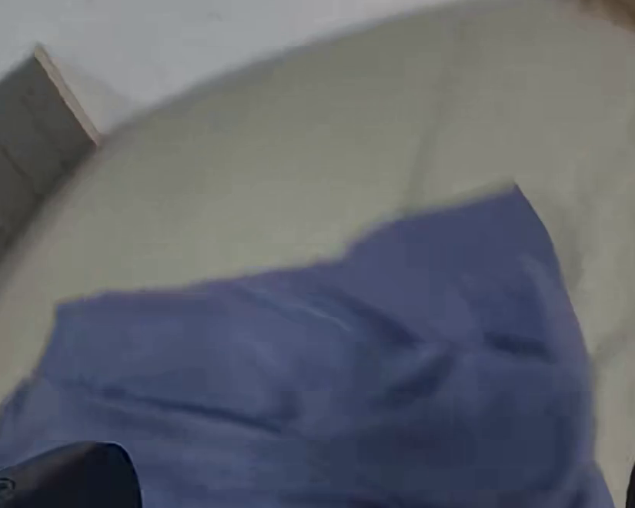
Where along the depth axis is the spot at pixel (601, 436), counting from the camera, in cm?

21.8 centimetres

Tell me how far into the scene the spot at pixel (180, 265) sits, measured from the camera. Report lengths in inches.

21.2 inches

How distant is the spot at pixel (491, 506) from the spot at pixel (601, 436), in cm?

8.3 centimetres

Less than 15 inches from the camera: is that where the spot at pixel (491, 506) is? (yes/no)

yes

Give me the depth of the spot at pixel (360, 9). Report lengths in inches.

38.5 inches

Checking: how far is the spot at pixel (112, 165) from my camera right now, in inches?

39.4 inches

